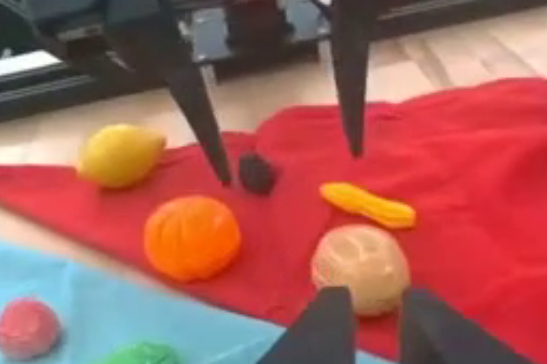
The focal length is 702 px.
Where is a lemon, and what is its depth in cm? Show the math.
Location: (121, 155)
Edges: (78, 155), (162, 155)
Apparent size = 162 − 78 = 84 px
True size ≈ 5.6 cm
Distance from the camera = focal length × true size ÷ apparent size = 702 × 5.6 ÷ 84 = 46.8 cm
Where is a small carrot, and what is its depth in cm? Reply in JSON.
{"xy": [369, 205], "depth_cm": 40.5}
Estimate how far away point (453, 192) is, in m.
0.411
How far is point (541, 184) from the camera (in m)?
0.401
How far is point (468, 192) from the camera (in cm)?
40.8
